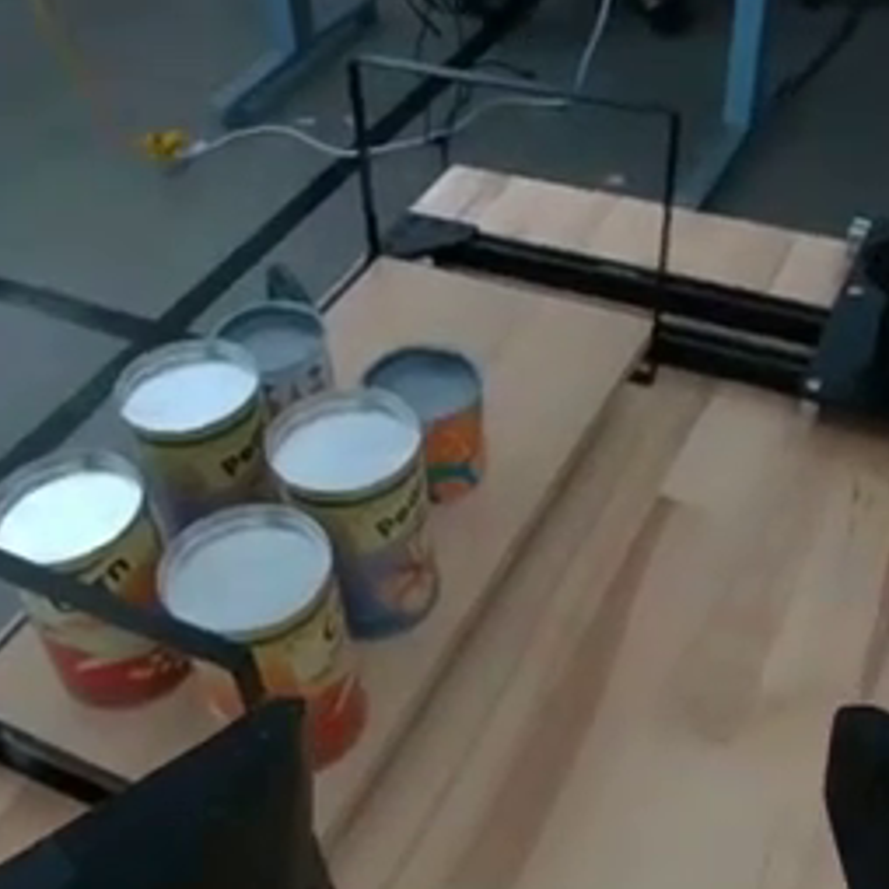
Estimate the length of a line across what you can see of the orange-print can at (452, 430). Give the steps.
True size: about 8.0 cm
Edges: (406, 348), (482, 482)
Size in pixels = sqrt((482 - 406)^2 + (482 - 348)^2) = 154 px
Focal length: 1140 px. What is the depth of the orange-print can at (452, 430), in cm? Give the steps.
Distance from the camera = focal length * true size / size in pixels = 1140 * 8.0 / 154 = 59.2 cm
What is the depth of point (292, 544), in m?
0.448
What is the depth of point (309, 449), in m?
0.484
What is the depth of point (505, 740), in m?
0.553
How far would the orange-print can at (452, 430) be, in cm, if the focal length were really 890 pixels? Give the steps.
Distance from the camera = focal length * true size / size in pixels = 890 * 8.0 / 154 = 46.2 cm
